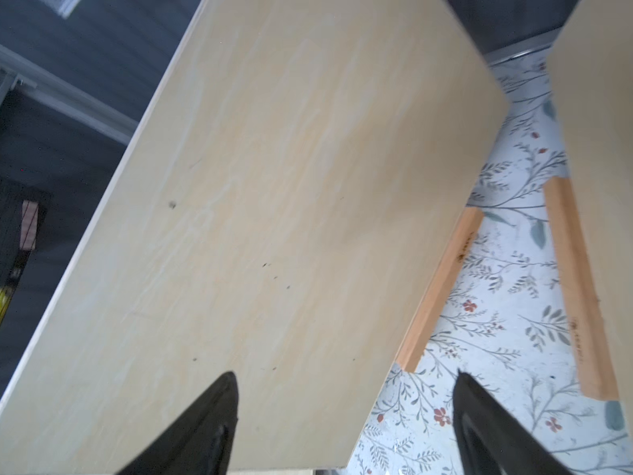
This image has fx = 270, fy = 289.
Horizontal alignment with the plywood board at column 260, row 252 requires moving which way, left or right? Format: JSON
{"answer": "left"}
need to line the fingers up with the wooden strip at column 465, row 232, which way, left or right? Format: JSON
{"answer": "right"}
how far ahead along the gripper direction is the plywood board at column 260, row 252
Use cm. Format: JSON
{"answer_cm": 12.2}
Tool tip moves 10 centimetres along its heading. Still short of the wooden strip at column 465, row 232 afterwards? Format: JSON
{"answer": true}
